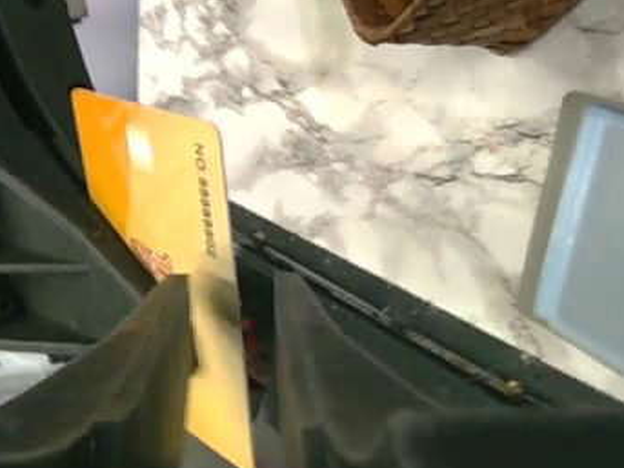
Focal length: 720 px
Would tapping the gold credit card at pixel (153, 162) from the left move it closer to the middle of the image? yes
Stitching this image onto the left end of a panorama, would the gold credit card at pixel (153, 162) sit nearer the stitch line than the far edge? no
